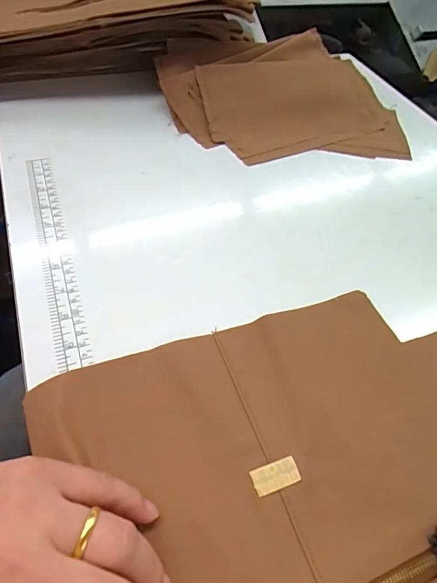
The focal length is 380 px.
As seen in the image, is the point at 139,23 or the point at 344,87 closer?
the point at 139,23

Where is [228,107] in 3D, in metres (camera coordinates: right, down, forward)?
(0.011, -0.213, 0.443)

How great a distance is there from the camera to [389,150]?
1.498 feet

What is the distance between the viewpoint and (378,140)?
0.466 meters

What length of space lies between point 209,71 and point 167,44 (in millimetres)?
64

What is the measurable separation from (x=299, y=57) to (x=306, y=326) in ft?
1.270

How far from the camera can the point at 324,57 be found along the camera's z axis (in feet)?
1.647

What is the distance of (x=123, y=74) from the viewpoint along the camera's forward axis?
20.23 inches

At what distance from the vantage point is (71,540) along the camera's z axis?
0.518 ft

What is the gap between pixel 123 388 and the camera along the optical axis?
10.04 inches

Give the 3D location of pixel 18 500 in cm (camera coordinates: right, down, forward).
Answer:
(-8.4, 8.8, 16.2)

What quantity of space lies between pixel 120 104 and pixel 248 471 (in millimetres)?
431

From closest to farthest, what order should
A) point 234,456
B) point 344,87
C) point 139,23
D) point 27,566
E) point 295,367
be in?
point 27,566 < point 234,456 < point 295,367 < point 139,23 < point 344,87

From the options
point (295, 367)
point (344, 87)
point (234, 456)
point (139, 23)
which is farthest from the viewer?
point (344, 87)

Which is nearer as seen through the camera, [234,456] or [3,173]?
[234,456]

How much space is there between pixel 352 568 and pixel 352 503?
0.031m

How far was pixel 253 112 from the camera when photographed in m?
0.444

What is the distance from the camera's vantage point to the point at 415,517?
0.220 meters

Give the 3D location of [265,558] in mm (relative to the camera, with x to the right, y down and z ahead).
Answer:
(25, 141, 202)

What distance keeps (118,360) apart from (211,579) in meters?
0.136

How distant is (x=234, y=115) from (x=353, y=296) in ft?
0.852

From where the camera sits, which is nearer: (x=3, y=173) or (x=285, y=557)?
(x=285, y=557)

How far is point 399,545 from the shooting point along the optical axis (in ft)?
0.690
